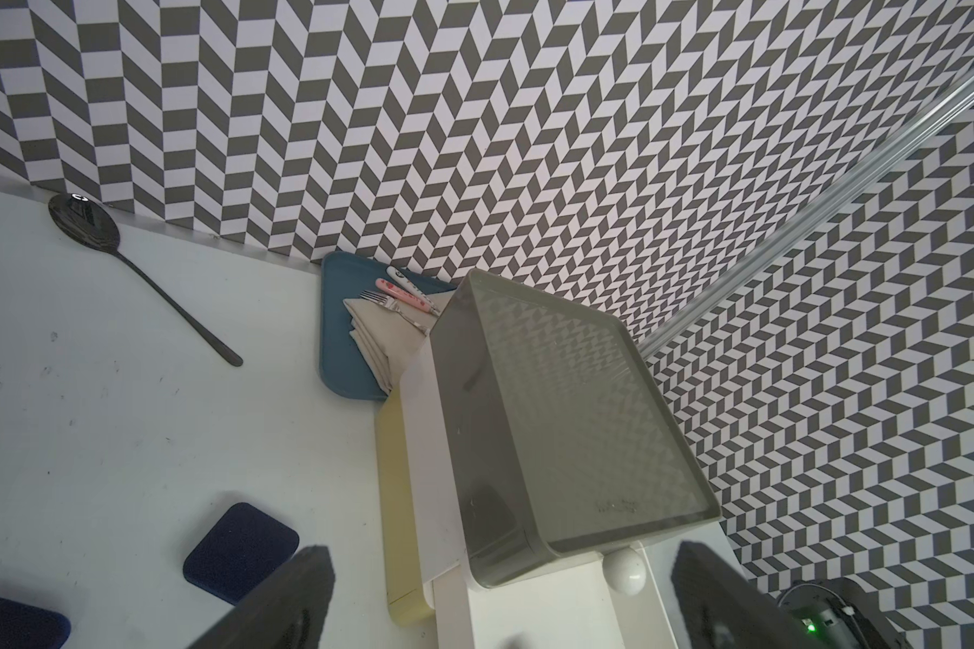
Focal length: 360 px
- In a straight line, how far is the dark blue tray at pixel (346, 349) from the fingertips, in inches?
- 14.6 in
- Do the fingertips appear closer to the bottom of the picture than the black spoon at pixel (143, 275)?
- yes
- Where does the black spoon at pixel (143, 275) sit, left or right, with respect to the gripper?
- left
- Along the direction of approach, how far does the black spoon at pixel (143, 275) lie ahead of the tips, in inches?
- 10.8 in
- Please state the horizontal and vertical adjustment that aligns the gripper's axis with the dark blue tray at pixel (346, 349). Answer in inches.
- left by 6.3 in, down by 4.2 in
